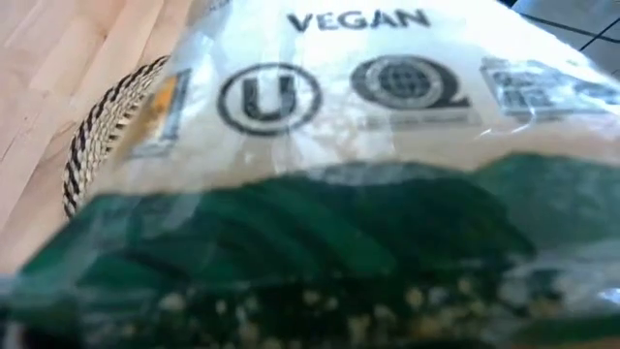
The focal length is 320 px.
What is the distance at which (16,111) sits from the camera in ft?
1.037

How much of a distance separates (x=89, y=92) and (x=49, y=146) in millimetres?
78

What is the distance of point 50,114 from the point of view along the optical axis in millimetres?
324

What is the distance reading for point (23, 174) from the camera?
0.939ft

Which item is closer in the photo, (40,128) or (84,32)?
(40,128)

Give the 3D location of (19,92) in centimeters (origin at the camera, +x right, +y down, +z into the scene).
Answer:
(-30.2, -8.7, 32.8)

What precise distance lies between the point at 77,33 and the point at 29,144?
0.171 metres

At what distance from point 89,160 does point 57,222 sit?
6.2cm

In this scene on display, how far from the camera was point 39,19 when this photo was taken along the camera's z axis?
0.383 meters

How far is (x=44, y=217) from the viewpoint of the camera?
0.272 meters

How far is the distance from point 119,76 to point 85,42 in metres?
0.070

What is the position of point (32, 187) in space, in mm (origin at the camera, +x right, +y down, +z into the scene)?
(-249, 11, 283)

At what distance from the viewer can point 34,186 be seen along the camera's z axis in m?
0.284

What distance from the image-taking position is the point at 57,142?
0.310 meters

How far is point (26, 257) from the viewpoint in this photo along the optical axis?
25.5 cm

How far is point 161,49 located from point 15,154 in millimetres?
201

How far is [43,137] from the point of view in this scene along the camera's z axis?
0.309 meters

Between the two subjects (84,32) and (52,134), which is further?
(84,32)

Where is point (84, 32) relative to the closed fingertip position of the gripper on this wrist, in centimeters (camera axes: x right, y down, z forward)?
(-29.0, -19.8, 28.2)

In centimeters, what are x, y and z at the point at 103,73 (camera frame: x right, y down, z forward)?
(-24.0, -12.1, 36.7)

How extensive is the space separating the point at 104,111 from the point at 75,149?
0.177ft

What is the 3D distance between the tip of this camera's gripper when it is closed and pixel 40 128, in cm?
35.1
